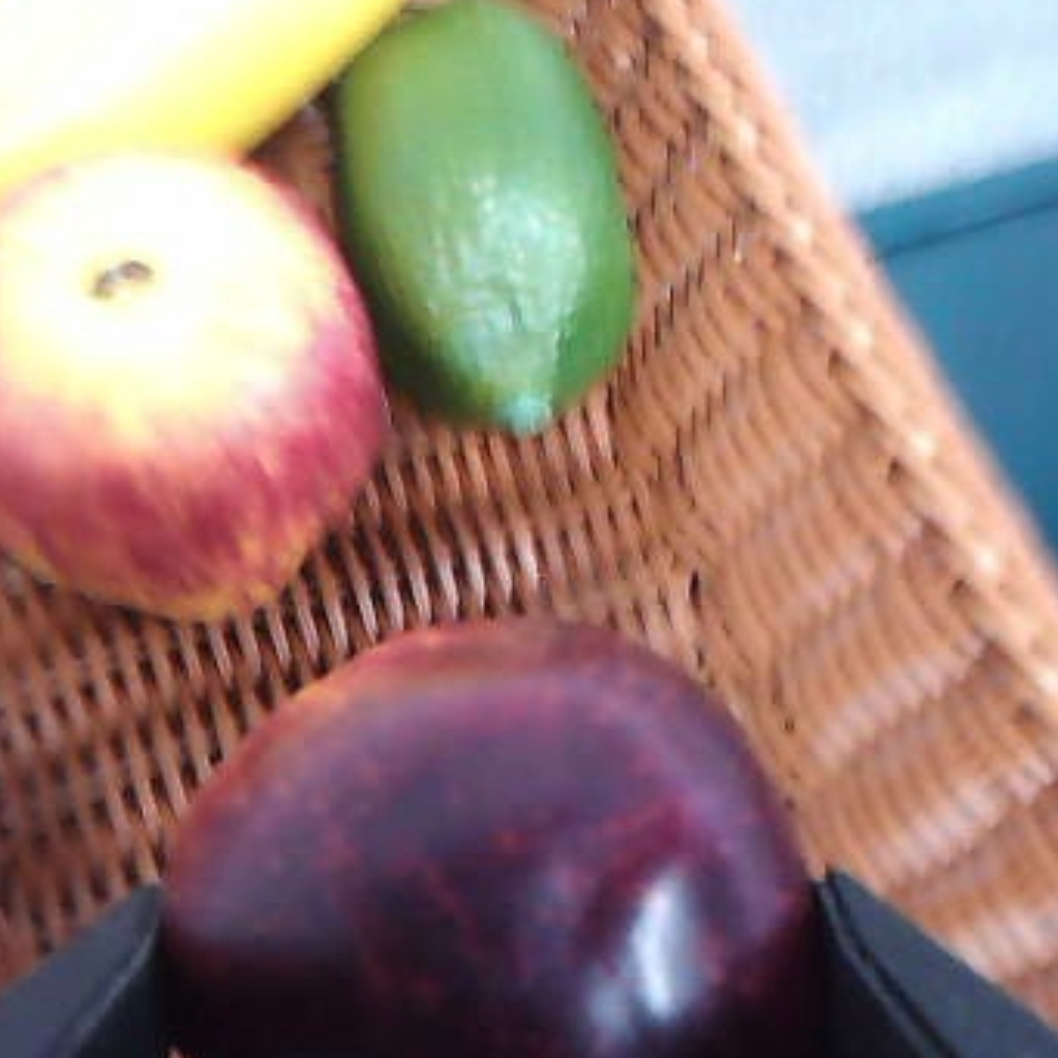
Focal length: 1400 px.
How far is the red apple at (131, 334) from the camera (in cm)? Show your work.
Physical size: about 7.3 cm
Opposite edges: (51, 173), (264, 601)
Size in the image = sqrt((264 - 51)^2 + (601 - 173)^2) = 478 px
Depth = focal length * physical size / size in the image = 1400 * 7.3 / 478 = 21.4 cm
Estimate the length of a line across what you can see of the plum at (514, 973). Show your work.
Physical size: about 4.9 cm
Opposite edges: (172, 1000), (813, 951)
Size in the image = sqrt((813 - 172)^2 + (1000 - 951)^2) = 643 px
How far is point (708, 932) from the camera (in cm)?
9.7
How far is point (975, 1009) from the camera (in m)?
0.10
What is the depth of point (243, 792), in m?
0.11
